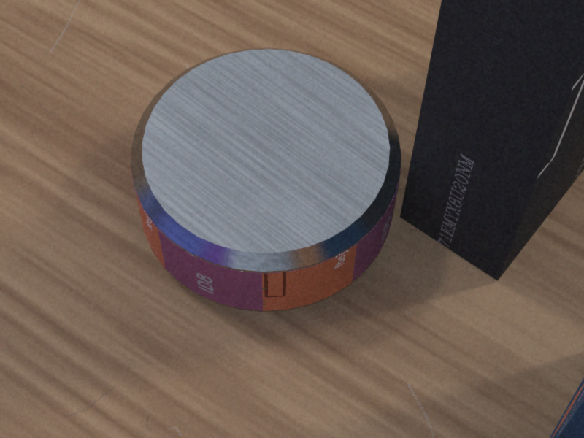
Q1. What is the distance between the can located at (266,178) and the spot at pixel (13,170), measured point to point? Answer in a sentence.
A1. I'd say 98 mm.

Q2. What is the distance between the spot at pixel (347,106) and the spot at pixel (476,264), measured point to point? Answer in a sentence.
A2. I'd say 67 mm.

Q3. What is the distance between the spot at pixel (519,6) and the spot at pixel (127,69), measured point to point? Answer in a sentence.
A3. I'd say 179 mm.

Q4. What is the distance between the spot at pixel (165,237) and the spot at pixel (200,58), measured point to point? Answer in a sentence.
A4. I'd say 98 mm.

